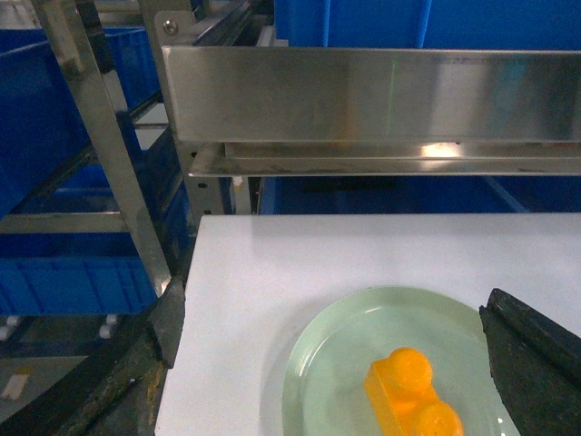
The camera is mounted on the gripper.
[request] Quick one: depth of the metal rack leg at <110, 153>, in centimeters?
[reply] 42.7 cm
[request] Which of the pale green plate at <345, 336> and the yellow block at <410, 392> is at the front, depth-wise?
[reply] the yellow block
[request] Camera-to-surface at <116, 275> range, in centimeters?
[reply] 77.7 cm
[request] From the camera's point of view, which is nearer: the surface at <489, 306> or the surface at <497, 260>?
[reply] the surface at <489, 306>
